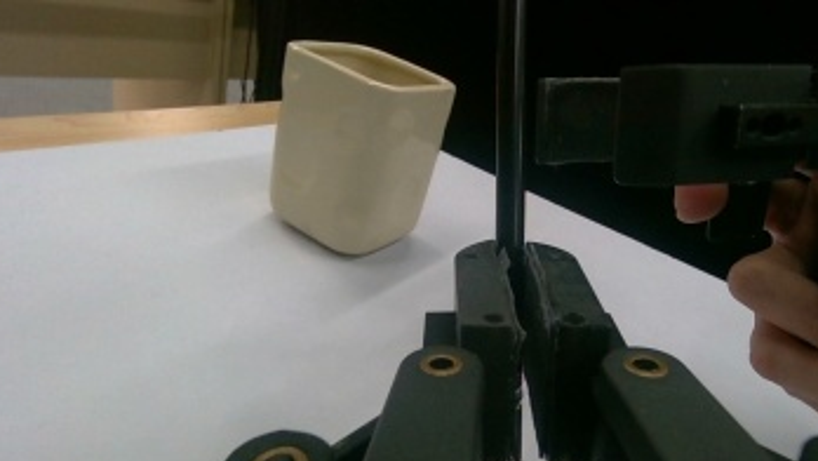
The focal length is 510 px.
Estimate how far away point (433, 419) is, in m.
0.063
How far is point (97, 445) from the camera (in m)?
0.173
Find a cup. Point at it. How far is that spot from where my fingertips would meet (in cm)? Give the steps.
Where the fingertips would meet: pixel (504, 316), depth ~ 11.4 cm
Cup: pixel (365, 104), depth ~ 26.8 cm
Forward = object depth - fingertip depth = 26.8 - 11.4 = 15.4 cm
Right of the fingertips ~ -6.0 cm
Down from the fingertips ~ -10.1 cm
Straight-line distance = sqrt(forward**2 + right**2 + down**2) = sqrt(15.4**2 + (-6.0)**2 + (-10.1)**2) = 19.4 cm
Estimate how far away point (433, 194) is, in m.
0.450
